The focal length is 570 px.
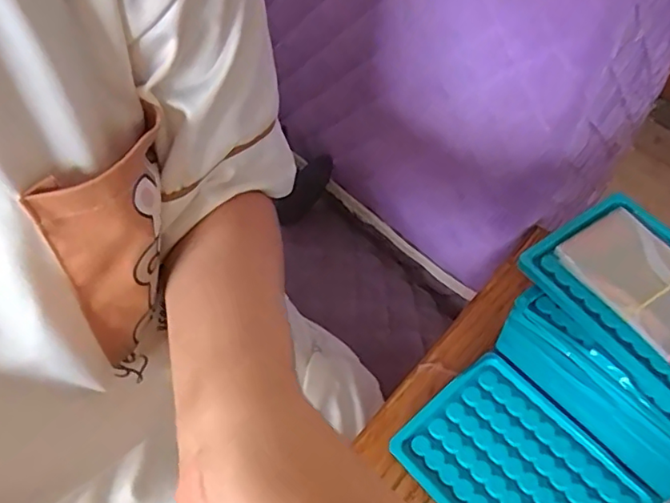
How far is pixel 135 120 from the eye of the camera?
261mm

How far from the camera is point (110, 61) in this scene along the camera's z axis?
236mm

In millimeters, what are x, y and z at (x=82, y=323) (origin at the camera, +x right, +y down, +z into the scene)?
(-116, 33, 267)

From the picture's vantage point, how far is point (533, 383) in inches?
14.23

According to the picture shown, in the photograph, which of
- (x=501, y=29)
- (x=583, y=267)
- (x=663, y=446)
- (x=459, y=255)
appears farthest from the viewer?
(x=459, y=255)

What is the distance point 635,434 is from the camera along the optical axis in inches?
12.18

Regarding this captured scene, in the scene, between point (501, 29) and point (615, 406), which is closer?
point (615, 406)

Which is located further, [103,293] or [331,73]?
[331,73]

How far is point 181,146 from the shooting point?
10.68 inches

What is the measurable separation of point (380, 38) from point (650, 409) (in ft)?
1.074

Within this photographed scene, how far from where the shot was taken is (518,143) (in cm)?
40.3

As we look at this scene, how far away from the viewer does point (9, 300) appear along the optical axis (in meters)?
0.236

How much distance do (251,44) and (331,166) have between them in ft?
0.974

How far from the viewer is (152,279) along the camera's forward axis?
0.934 ft

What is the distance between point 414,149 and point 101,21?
311mm

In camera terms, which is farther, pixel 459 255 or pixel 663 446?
pixel 459 255

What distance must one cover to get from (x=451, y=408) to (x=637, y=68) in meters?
0.273

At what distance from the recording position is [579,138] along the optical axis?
16.35 inches

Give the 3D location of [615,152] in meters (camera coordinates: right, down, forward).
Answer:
(0.255, -0.090, 0.506)

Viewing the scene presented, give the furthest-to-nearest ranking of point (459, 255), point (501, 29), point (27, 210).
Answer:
point (459, 255)
point (501, 29)
point (27, 210)

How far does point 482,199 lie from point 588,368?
0.581 ft

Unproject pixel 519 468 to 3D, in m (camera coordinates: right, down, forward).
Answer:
(0.110, 0.130, 0.334)

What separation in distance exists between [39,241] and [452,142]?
0.318 meters
